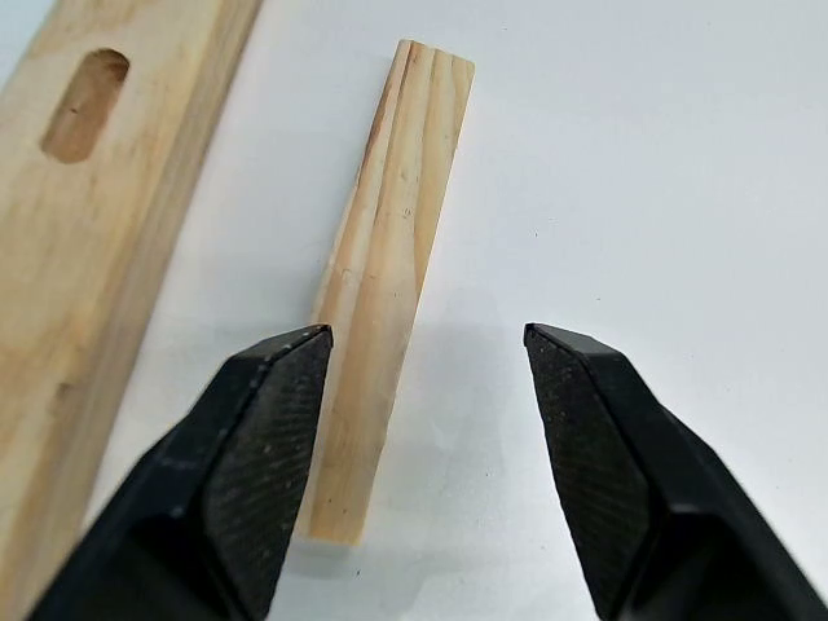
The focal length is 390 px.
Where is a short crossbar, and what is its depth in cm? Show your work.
Position in the image: (390, 259)
Edge pixels: (309, 542), (429, 47)
Apparent span = sqrt((429 - 309)^2 + (542 - 47)^2) = 509 px
Physical span: about 15.2 cm
Depth = focal length * physical span / apparent span = 390 * 15.2 / 509 = 11.6 cm
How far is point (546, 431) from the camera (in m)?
0.09
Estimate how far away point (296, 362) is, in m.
0.08
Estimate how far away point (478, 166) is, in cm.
13.7
